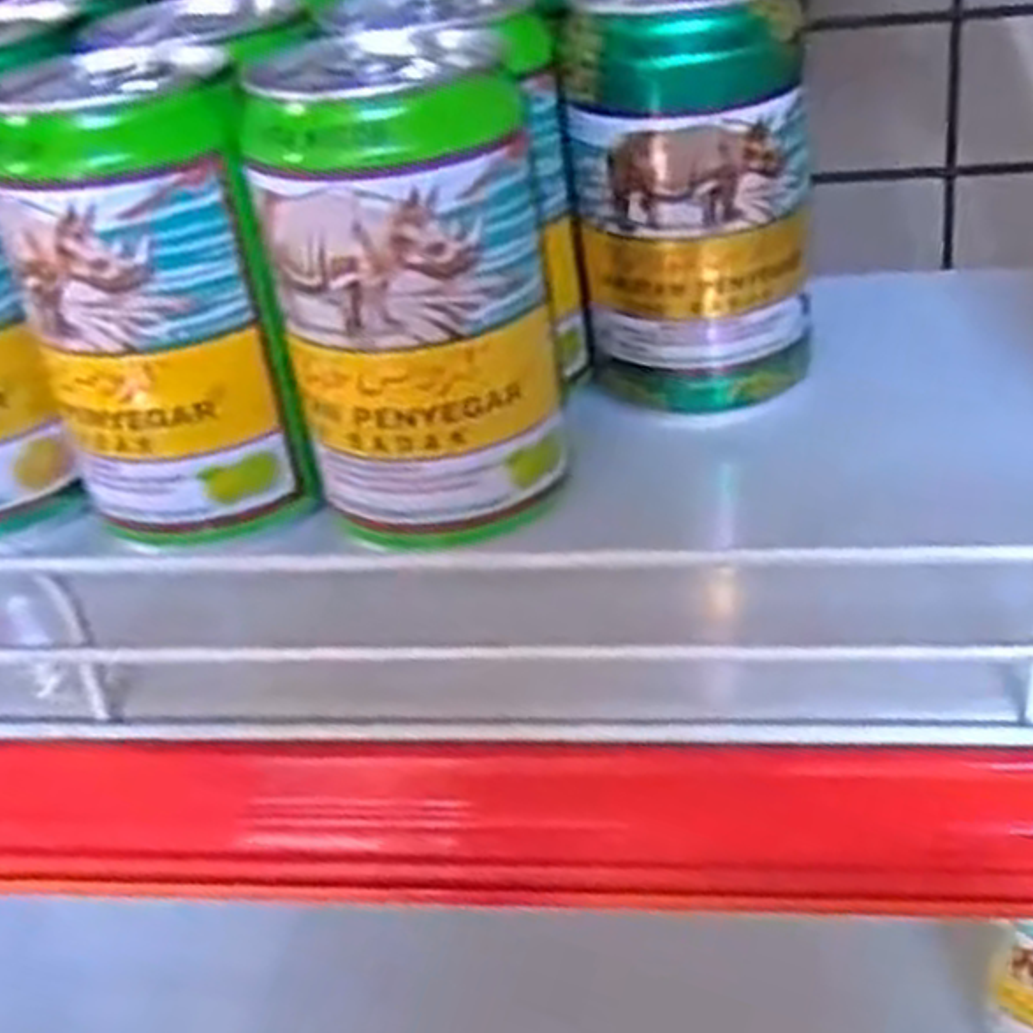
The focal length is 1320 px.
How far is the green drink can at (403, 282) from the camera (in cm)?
31.7
